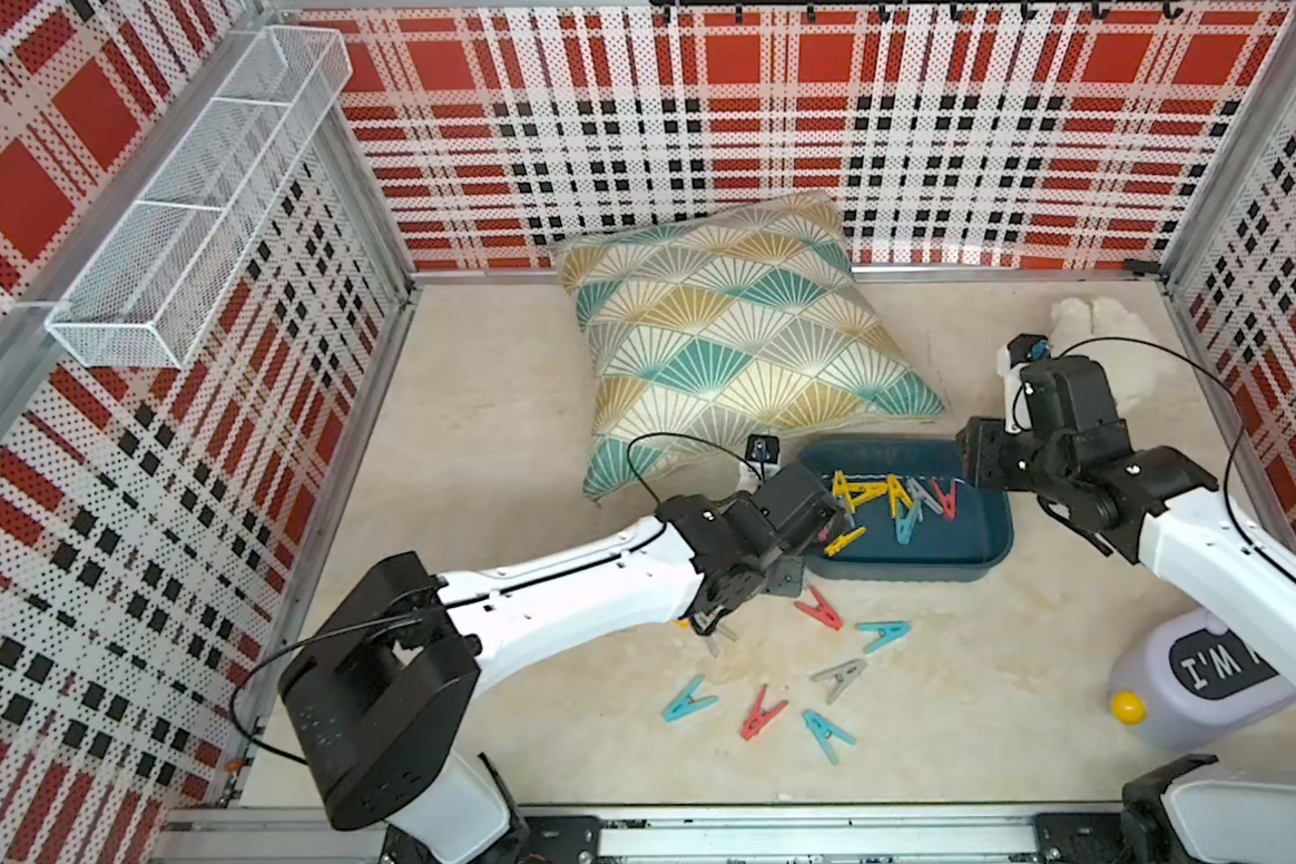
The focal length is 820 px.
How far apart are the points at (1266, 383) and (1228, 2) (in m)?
0.481
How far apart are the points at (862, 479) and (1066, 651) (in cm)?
29.2
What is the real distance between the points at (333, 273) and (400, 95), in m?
0.260
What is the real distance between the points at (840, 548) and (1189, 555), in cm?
45.8
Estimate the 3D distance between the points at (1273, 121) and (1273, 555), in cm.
74.3
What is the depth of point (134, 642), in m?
0.743
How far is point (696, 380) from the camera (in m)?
0.932
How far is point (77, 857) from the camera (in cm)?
67.6
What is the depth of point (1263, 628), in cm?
49.8
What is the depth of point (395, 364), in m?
1.151
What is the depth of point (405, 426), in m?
1.083
